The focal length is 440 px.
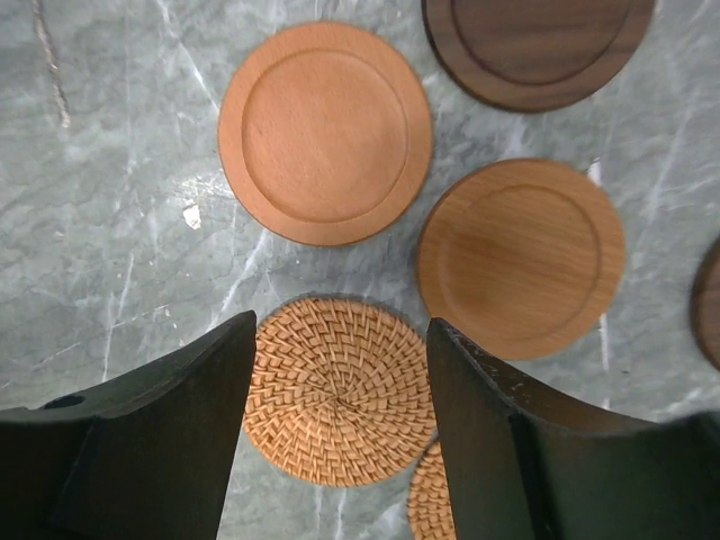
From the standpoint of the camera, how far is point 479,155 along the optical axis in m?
0.19

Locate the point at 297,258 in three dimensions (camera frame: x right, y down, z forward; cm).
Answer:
(-2.8, -0.7, 20.1)

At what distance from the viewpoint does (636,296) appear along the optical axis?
0.20 meters

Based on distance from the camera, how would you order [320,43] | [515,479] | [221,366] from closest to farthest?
[515,479] < [221,366] < [320,43]

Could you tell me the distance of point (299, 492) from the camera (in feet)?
0.75

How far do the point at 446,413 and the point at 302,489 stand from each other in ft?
0.48

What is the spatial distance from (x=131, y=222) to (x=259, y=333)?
0.08 metres

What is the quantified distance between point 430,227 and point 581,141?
7.4 cm

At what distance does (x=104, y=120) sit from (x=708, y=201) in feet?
0.88

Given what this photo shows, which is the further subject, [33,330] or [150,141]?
[33,330]

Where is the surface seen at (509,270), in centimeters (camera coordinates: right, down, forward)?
(6.6, -0.1, 19.4)

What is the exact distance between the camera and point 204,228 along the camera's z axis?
200 millimetres

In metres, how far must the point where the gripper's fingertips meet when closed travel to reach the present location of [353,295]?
0.06

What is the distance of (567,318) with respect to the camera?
0.20 meters

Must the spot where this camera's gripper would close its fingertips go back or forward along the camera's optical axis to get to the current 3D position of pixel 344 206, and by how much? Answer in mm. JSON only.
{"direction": "forward", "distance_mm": 42}

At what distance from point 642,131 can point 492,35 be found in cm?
7.7

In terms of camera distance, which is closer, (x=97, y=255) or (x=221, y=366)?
(x=221, y=366)

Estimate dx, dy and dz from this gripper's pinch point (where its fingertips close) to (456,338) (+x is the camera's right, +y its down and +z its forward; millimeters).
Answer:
(33, 0, -29)

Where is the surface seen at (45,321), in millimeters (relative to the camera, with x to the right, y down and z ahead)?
(-152, 24, 212)

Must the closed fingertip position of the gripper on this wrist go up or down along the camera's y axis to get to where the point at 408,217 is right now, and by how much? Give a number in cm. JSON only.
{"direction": "up", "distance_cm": 4.2}

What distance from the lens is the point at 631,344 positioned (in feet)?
0.68

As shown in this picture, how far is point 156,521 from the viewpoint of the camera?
8.0 centimetres

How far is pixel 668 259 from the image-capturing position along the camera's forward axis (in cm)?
19.6

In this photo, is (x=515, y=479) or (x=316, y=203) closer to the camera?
(x=515, y=479)

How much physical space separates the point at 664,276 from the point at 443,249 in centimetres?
10.2

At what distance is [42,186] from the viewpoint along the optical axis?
7.79 inches

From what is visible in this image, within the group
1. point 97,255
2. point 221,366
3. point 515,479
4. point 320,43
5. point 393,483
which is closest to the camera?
point 515,479
